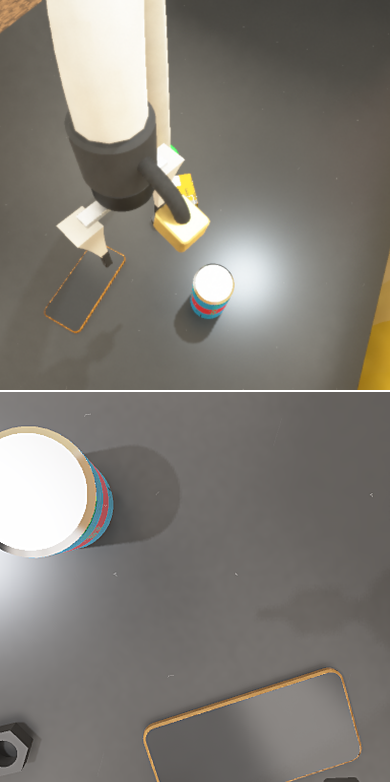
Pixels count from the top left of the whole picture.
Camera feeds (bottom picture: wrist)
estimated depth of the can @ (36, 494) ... 265 mm.
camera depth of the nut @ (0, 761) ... 393 mm.
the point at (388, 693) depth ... 420 mm.
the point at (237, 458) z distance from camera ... 392 mm.
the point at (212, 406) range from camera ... 387 mm.
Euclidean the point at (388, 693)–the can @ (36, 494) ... 309 mm.
